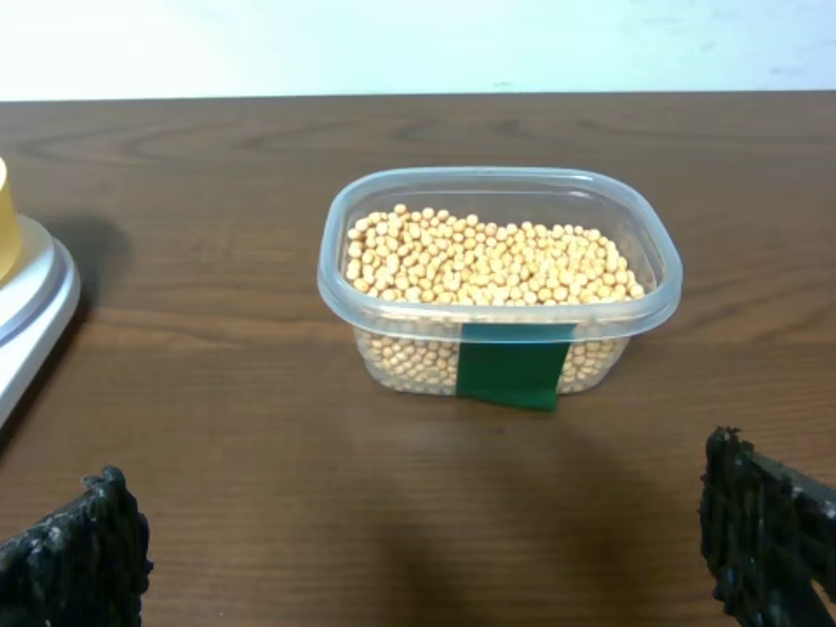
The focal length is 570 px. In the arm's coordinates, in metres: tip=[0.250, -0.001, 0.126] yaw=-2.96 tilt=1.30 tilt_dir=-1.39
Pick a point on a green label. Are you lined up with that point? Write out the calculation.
Green label: at (512, 370)
Spot straight below the gripper: below the picture
Error right in the picture ≈ 0.050 m
Error up in the picture ≈ 0.129 m
Picture right, in the arm's axes = (cos(yaw), sin(yaw)) = (cos(-2.96), sin(-2.96)) = (-0.984, -0.181)
Picture up, in the arm's axes = (-sin(yaw), cos(yaw)) = (0.181, -0.984)
Move = error right × picture right + error up × picture up = 0.050 × (-0.984, -0.181) + 0.129 × (0.181, -0.984) = (-0.026, -0.136) m
Target = tip + move = (0.250, -0.001) + (-0.026, -0.136) = (0.224, -0.137) m
Distance to move = √((-0.026)² + (-0.136)²) = 0.138 m
Lined up (within 0.02 m)? 0.138 ≥ 0.02, so no
